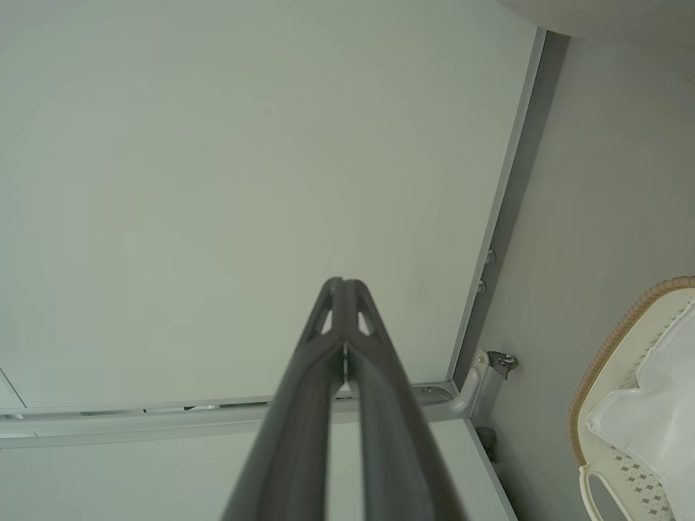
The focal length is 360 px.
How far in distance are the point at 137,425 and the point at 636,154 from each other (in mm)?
1107

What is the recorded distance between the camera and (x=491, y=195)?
2.426 ft

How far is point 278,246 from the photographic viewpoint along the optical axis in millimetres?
741

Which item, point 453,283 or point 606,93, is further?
point 453,283

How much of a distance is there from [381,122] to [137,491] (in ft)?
2.878

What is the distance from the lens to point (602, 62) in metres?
0.565

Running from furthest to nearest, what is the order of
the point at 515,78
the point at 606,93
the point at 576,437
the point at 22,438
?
the point at 22,438, the point at 515,78, the point at 606,93, the point at 576,437

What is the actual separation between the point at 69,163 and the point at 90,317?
348mm

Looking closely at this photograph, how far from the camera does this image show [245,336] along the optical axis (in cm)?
84.8

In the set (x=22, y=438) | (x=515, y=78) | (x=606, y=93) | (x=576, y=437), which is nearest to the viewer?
(x=576, y=437)

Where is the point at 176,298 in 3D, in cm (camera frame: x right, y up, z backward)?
(-37.8, -8.4, -76.6)

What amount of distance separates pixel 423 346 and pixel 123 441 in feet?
2.477

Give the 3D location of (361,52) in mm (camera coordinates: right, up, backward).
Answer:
(23, 343, -580)

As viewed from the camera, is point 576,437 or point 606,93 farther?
point 606,93

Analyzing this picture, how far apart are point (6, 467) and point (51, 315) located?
33.3 cm

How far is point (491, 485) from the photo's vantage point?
76.3 cm

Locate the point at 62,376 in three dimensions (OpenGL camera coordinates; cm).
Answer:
(-70.2, -28.7, -82.7)

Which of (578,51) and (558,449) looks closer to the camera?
(578,51)

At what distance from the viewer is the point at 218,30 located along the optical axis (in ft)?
1.772

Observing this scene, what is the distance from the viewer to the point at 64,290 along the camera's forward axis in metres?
0.716

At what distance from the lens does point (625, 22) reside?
0.846 feet

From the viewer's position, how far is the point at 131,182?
0.632 m

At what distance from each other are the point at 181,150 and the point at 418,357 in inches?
29.58
